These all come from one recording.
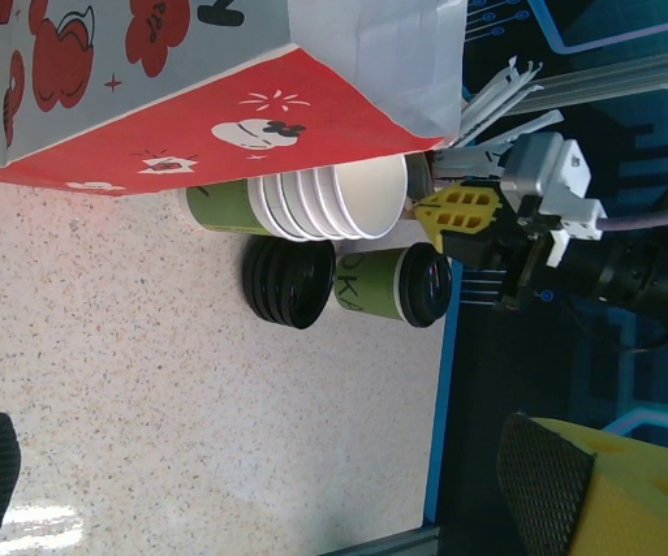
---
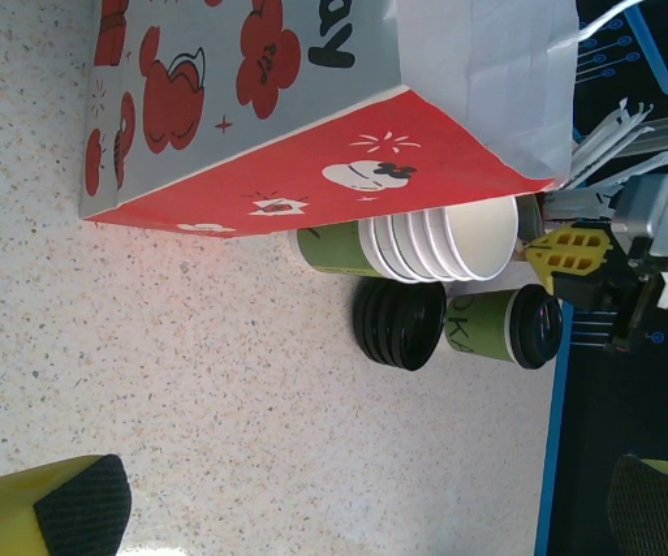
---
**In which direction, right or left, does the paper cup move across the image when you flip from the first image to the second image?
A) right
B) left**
A

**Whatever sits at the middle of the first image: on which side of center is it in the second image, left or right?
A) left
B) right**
B

